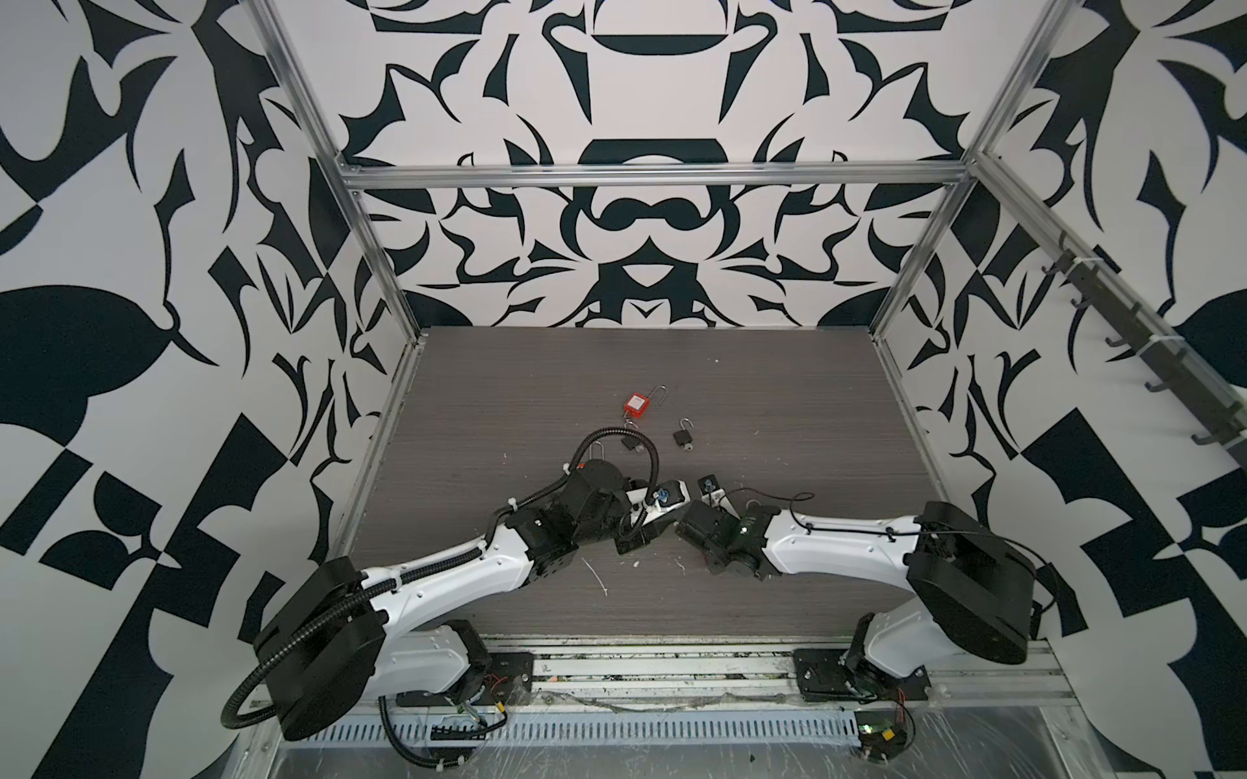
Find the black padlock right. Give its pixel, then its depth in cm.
(683, 437), 104.4 cm
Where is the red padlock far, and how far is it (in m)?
(635, 405), 1.077 m
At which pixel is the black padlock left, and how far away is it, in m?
(632, 441), 1.033 m
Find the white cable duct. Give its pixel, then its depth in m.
(687, 726), 0.717 m
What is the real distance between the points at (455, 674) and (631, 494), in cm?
32.1
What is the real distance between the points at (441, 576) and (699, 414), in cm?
68.0
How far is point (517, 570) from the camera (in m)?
0.556
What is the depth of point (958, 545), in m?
0.500
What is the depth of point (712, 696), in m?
0.745
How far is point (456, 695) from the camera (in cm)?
66.2
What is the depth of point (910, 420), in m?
1.126
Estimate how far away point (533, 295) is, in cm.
121.5
